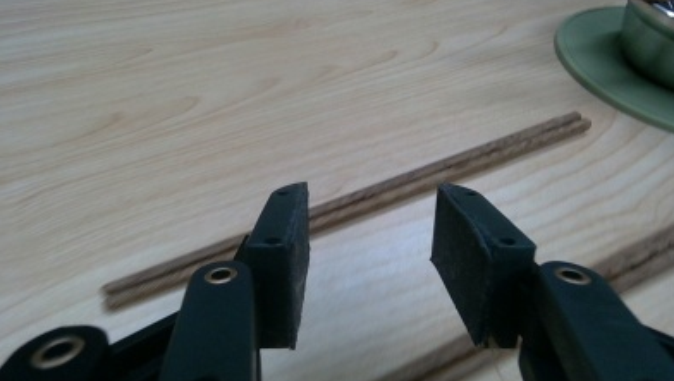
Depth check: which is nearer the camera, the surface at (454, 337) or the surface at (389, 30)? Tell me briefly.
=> The surface at (454, 337), by the look of it.
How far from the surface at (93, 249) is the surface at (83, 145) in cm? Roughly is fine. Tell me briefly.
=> Estimated: 9 centimeters.
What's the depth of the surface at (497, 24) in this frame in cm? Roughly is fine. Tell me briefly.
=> 42 centimeters, roughly.
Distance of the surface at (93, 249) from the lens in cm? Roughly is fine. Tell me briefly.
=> Close to 21 centimeters.
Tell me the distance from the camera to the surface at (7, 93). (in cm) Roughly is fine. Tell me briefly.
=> That's 28 centimeters.
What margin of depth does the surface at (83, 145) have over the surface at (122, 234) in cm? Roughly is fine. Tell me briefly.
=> About 4 centimeters further away.
